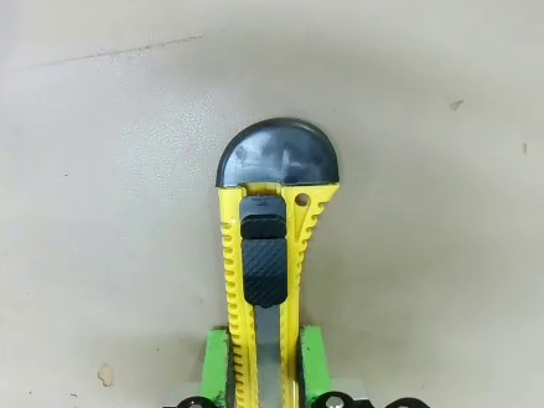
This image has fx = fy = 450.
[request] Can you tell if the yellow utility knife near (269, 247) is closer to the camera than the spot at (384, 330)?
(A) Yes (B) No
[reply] A
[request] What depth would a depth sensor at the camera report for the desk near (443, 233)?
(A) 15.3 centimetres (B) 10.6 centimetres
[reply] A
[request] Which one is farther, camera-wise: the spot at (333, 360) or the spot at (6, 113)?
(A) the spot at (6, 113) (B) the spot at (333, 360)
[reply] B
